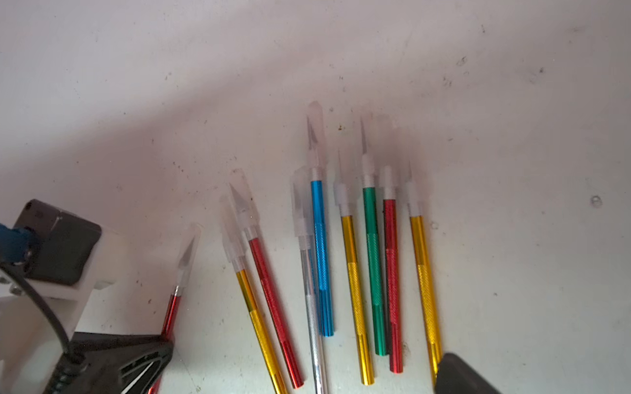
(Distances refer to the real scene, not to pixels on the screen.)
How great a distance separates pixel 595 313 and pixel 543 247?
0.117 ft

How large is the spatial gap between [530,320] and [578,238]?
48 mm

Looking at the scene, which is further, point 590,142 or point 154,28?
point 154,28

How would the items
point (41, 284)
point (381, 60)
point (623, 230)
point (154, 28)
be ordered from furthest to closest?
point (154, 28) > point (381, 60) > point (623, 230) > point (41, 284)

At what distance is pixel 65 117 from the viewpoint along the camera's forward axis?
0.317 m

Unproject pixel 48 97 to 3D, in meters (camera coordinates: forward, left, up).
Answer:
(0.327, 0.295, 0.103)

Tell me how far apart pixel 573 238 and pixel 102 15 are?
434mm

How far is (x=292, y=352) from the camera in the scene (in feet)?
0.737

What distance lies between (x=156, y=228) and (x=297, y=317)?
0.141 metres

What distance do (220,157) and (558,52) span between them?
0.230 meters

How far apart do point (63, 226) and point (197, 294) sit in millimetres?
117

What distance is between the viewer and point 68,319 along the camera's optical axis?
154 millimetres

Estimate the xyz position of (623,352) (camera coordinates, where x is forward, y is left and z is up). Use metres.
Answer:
(0.182, -0.150, -0.071)

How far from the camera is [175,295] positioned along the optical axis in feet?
0.839

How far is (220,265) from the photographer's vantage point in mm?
248

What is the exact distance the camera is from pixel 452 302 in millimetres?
204

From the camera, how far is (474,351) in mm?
198

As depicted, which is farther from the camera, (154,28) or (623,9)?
(154,28)

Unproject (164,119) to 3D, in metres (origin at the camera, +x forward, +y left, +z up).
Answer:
(0.280, 0.137, 0.065)

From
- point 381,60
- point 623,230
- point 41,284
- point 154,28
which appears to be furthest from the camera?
point 154,28

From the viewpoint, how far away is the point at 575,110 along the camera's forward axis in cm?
19.9

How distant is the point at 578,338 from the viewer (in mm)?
187

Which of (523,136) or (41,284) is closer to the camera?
(41,284)
